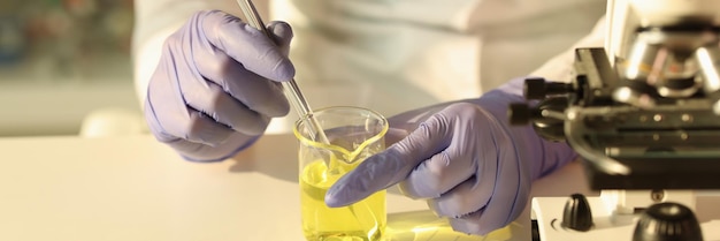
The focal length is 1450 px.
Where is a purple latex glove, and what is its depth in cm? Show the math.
Position in the image: (459, 163)
Edges: (330, 188), (572, 151)
Span in the image = sqrt((572 - 330)**2 + (188 - 151)**2) = 245 px
Actual span ~ 15.4 cm
Distance from the camera = focal length * actual span / span in the image = 1450 * 15.4 / 245 = 91.1 cm
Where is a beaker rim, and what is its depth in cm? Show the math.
Position in the image: (335, 147)
Edges: (292, 132), (389, 127)
Span in the image = sqrt((389 - 292)**2 + (132 - 127)**2) = 97 px
Actual span ~ 6.0 cm
Distance from the camera = focal length * actual span / span in the image = 1450 * 6.0 / 97 = 89.7 cm
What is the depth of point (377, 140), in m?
0.91
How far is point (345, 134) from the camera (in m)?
0.94
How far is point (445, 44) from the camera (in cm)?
119.2
